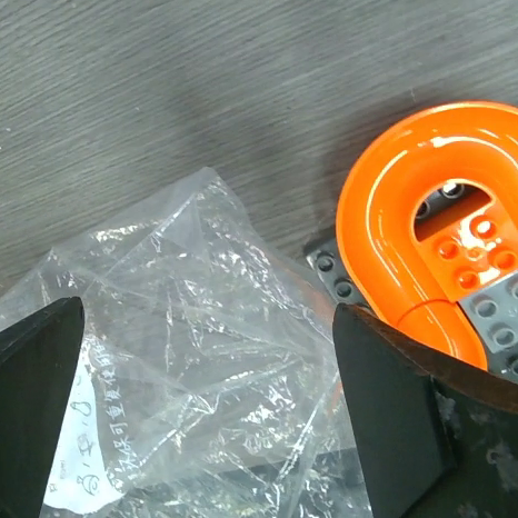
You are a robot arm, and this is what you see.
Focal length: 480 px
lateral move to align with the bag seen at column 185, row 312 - Left 1.3 cm.
